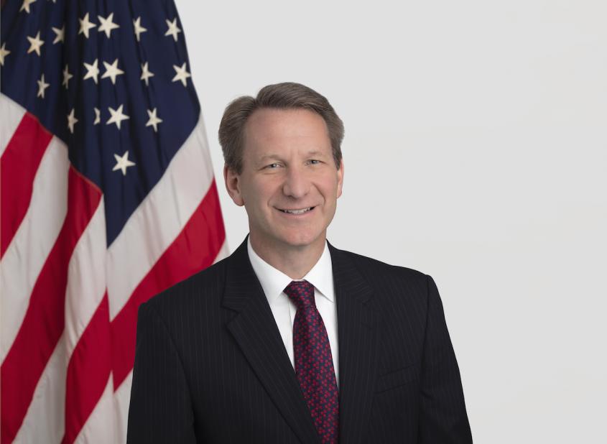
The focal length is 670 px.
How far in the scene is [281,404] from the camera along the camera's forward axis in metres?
2.02

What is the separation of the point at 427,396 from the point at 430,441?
0.52 feet

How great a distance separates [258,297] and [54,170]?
74.0 inches

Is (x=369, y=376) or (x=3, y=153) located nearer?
(x=369, y=376)

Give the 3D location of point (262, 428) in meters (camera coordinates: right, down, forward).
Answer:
(-0.12, 0.62, 2.01)

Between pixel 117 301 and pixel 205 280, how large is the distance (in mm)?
1480

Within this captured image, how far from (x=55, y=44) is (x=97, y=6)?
0.29 metres

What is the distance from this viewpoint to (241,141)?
217 centimetres

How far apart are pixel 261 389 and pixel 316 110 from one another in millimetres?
889

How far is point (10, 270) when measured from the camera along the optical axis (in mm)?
3512

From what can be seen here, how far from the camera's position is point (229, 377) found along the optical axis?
204 cm

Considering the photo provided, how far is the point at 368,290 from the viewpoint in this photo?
7.38 feet

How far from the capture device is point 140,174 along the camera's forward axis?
3.56m

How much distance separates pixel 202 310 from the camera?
6.98ft

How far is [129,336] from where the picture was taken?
3.56 m

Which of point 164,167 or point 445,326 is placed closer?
point 445,326

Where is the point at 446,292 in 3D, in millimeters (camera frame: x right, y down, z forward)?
(888, 439, 4180)

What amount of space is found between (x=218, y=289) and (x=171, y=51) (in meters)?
1.82

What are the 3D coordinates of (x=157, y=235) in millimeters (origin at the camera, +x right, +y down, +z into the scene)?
(-775, 71, 3578)

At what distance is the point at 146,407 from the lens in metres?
2.06

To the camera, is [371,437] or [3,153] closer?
[371,437]
